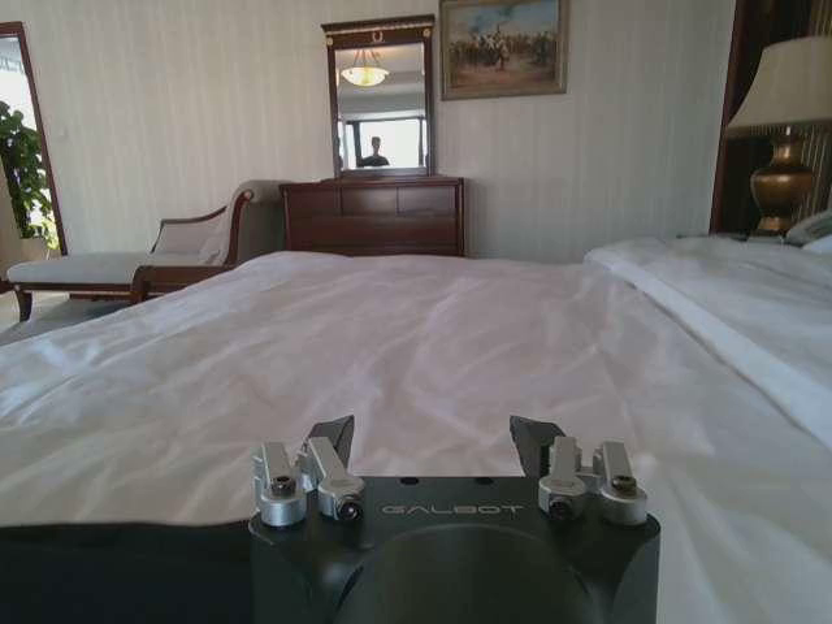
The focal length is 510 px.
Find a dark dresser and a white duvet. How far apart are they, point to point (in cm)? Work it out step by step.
Dark dresser: pixel (345, 215), depth ≈ 314.4 cm
White duvet: pixel (137, 410), depth ≈ 54.9 cm
Offset across the image ≈ 73.3 cm
Depth offset = 314.4 − 54.9 = 259.5 cm
Total distance = √(offset across the image² + depth offset²) = √(73.3² + 259.5²) = 269.7 cm
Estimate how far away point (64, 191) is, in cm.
395.5
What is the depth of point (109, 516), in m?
0.381
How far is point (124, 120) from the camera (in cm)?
372.8
